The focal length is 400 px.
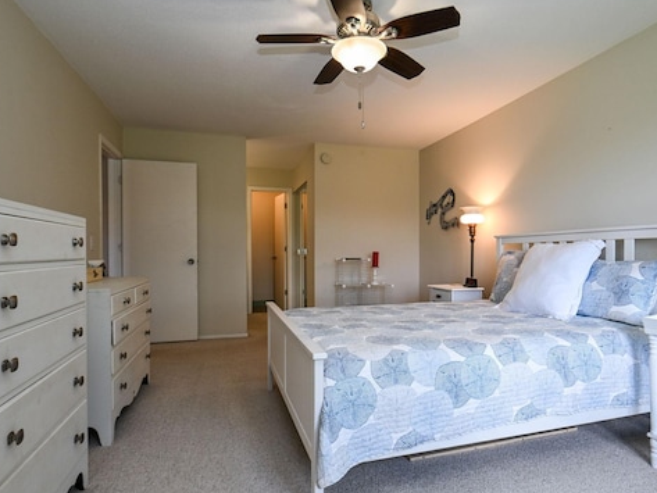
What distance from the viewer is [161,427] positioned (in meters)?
2.48

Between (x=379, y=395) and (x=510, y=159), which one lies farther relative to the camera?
(x=510, y=159)

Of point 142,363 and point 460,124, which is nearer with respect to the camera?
point 142,363

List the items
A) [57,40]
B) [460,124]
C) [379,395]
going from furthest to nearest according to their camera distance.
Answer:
[460,124] → [57,40] → [379,395]

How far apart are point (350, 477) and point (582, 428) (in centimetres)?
145

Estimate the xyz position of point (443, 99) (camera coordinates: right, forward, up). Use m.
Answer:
(1.04, 3.51, 1.32)

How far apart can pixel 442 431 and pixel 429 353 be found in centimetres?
33

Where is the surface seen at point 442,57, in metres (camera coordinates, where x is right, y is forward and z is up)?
(0.81, 2.75, 1.33)

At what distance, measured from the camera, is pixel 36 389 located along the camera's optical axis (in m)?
1.40

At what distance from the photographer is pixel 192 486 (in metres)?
1.85

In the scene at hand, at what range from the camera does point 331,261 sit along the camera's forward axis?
5.13 m

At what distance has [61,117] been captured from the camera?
2.91 m

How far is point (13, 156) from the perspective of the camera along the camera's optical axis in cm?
226

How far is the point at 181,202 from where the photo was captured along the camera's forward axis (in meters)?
4.60

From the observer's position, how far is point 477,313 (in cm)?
257

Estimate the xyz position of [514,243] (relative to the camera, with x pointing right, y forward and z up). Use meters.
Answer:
(1.75, 3.61, 0.03)

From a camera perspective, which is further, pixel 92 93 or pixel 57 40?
pixel 92 93

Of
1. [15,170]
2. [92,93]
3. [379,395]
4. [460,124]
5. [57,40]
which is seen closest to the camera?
[379,395]

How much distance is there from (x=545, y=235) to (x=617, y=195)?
576mm

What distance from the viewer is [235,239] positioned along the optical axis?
4.90 m

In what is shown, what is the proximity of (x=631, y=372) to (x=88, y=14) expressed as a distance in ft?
11.7

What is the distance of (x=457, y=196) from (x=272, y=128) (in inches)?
87.4

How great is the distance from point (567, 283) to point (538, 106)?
5.62 feet
